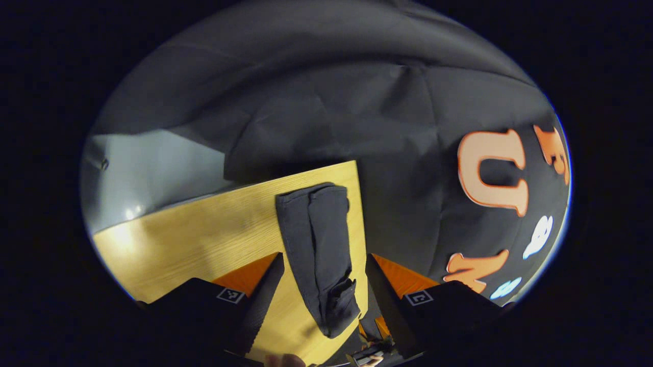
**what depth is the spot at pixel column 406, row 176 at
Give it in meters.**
Approx. 0.581 meters.

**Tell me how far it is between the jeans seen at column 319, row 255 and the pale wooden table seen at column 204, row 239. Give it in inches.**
Approx. 10.9 inches.

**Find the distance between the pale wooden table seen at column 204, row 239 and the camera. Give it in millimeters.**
Approx. 160 millimeters.

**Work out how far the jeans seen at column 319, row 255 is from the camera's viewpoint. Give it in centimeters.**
Approx. 37.0 centimeters.

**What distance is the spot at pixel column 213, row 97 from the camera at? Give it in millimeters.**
Approx. 417 millimeters.

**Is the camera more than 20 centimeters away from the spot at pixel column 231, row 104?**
Yes.

